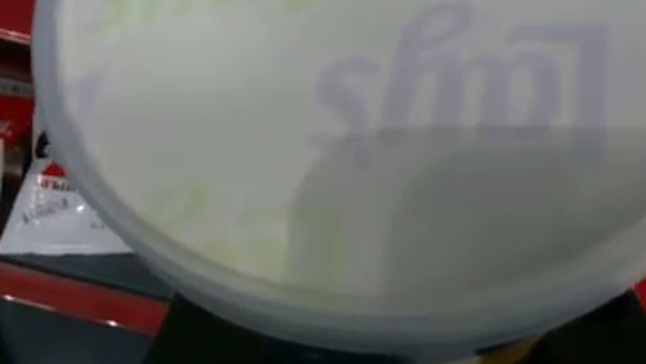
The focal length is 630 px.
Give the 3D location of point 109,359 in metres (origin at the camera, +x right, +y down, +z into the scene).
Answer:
(-0.333, 0.275, 0.988)

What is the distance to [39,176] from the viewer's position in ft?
2.125

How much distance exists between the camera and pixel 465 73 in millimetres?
60

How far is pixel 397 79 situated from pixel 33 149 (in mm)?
680

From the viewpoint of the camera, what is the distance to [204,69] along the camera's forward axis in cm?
6.3

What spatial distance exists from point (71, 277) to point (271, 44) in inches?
25.05

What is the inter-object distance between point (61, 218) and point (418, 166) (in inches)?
25.42

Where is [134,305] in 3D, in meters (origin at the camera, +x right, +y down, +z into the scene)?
(-0.193, 0.126, 0.645)

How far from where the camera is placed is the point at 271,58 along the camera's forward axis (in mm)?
63

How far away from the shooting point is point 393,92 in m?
0.060

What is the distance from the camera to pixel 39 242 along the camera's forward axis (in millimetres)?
638

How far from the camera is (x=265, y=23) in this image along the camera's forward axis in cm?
6.4

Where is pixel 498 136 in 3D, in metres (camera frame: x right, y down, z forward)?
(0.016, -0.004, 0.058)

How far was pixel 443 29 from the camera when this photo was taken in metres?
0.061

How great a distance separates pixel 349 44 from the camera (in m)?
0.062

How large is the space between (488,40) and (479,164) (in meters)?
0.013
